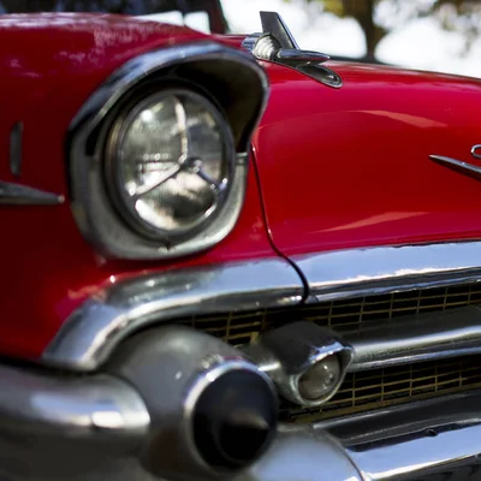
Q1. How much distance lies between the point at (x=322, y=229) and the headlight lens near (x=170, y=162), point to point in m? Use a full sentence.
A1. Measured in 3D, the distance from the point at (x=322, y=229) to the headlight lens near (x=170, y=162) is 0.3 m.

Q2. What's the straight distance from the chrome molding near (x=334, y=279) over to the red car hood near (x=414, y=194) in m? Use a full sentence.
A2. Between the chrome molding near (x=334, y=279) and the red car hood near (x=414, y=194), the distance is 0.3 m.

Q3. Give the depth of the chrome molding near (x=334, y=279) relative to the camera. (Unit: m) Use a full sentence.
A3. The distance from the camera to the chrome molding near (x=334, y=279) is 1.9 m.

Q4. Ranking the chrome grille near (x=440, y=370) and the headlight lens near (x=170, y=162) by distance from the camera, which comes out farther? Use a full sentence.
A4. Comparing how far the chrome grille near (x=440, y=370) and the headlight lens near (x=170, y=162) are from the camera, the farther is the chrome grille.

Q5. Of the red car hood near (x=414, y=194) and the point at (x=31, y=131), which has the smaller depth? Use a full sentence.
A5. Between the red car hood near (x=414, y=194) and the point at (x=31, y=131), the lens is nearest to the point at (x=31, y=131).

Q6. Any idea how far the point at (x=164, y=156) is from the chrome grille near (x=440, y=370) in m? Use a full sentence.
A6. The direct distance between the point at (x=164, y=156) and the chrome grille near (x=440, y=370) works out to 0.7 m.

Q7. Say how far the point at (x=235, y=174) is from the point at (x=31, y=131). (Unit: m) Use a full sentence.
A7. Measured point to point, the point at (x=235, y=174) and the point at (x=31, y=131) are 0.3 m apart.

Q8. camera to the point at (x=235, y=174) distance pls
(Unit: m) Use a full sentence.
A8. The z-distance from the camera to the point at (x=235, y=174) is 1.8 m.

